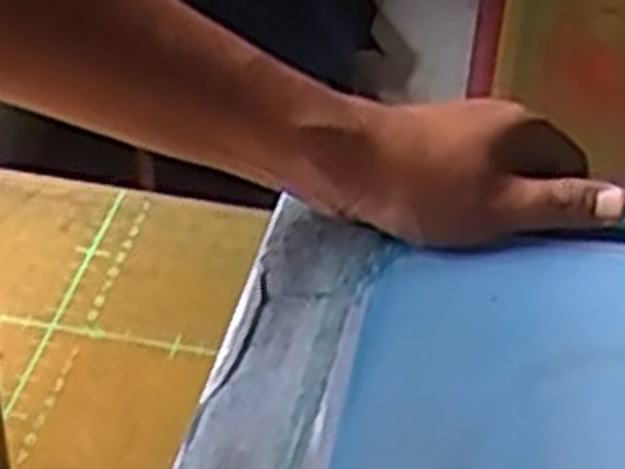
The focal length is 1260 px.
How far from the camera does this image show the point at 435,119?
50.4 cm

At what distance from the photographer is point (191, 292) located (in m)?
0.527

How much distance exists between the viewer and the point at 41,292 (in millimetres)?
530

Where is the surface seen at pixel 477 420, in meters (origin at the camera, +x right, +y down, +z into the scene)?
(0.058, 0.065, 0.436)

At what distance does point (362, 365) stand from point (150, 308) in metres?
0.105

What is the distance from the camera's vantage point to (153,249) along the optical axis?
549 mm

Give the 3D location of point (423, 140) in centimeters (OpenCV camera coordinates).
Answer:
(4.4, -3.7, 50.2)

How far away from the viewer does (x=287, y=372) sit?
1.491 ft

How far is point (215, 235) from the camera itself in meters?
0.560

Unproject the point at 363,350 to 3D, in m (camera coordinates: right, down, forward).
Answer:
(0.019, 0.043, 0.464)

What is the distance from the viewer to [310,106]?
1.612ft

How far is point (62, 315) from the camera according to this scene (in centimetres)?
51.9

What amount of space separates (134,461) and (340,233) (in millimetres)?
130

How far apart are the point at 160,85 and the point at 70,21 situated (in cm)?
3.9

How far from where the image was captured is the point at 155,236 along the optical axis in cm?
55.8

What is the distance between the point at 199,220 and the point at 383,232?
0.319ft

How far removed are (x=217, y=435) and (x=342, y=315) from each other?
0.076 metres
